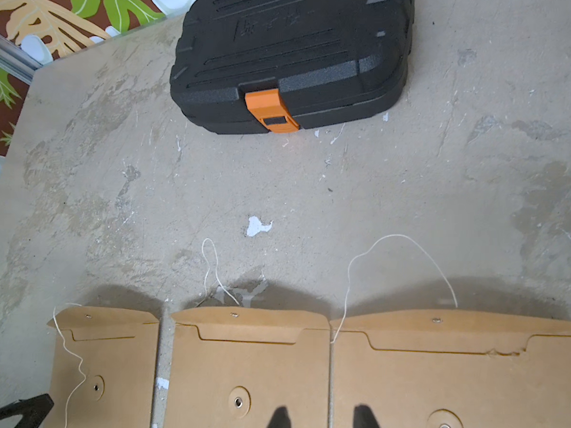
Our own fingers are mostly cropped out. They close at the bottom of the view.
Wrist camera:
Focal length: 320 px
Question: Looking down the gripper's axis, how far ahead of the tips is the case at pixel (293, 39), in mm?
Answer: 276

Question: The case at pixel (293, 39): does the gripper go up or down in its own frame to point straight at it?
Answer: up

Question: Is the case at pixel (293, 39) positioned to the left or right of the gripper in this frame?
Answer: left

